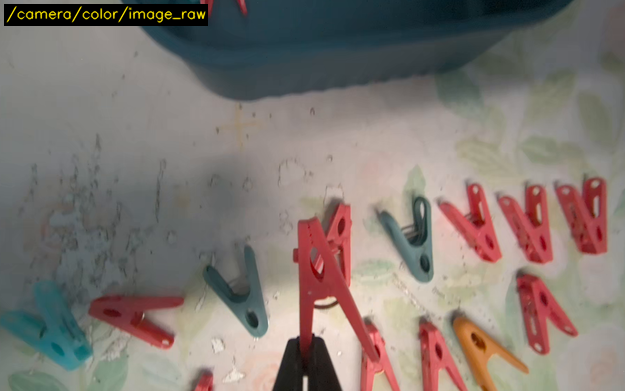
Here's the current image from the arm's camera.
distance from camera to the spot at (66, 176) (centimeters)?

The camera is separated from the spot at (66, 176) by 15.2 centimeters.

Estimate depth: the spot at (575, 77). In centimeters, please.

The spot at (575, 77) is at a depth of 20.3 centimeters.

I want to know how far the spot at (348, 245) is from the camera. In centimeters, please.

The image puts the spot at (348, 245) at a depth of 16.1 centimeters.

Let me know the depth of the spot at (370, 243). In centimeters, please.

In camera coordinates, the spot at (370, 243) has a depth of 17.5 centimeters.

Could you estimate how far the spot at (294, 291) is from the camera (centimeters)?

The spot at (294, 291) appears at a camera distance of 16.6 centimeters.

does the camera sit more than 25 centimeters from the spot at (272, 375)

no

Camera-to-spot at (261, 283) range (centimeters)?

Along the camera's viewing axis, the spot at (261, 283) is 16.3 centimeters out.

